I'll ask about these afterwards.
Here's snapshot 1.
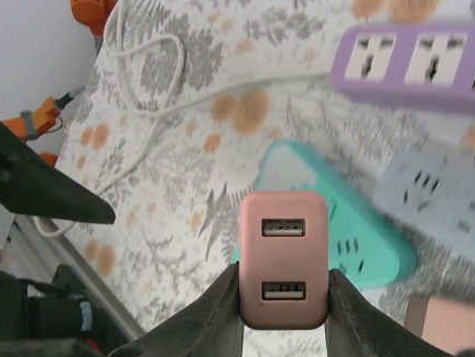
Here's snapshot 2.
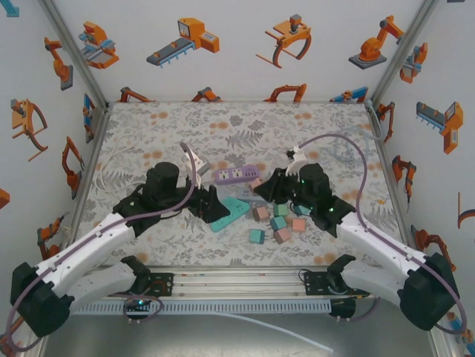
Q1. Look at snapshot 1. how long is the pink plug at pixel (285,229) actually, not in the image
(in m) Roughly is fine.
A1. Approx. 0.04m

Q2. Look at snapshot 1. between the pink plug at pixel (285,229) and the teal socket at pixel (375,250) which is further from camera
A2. The teal socket

